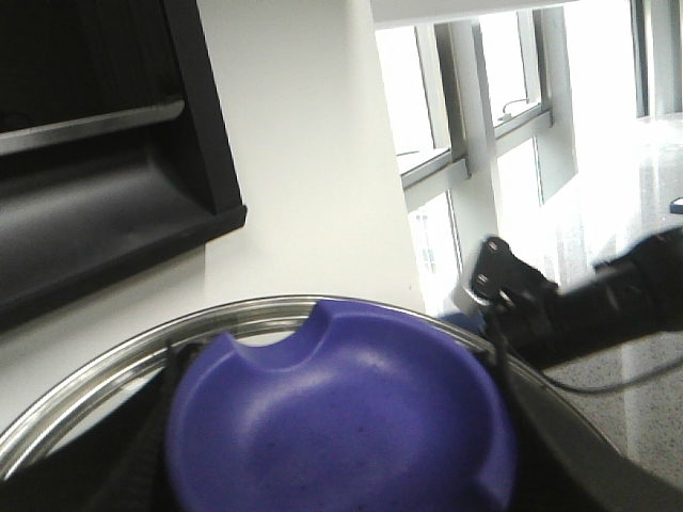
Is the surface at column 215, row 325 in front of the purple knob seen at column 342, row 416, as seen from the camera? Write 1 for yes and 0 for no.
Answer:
0
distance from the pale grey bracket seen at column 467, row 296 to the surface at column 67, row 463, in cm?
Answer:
Approximately 41.1 cm.
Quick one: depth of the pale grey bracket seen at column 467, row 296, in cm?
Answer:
Approximately 45.0 cm.
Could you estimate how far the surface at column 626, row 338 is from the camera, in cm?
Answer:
Approximately 40.3 cm.
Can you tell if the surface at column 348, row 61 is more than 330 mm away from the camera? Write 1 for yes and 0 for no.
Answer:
1
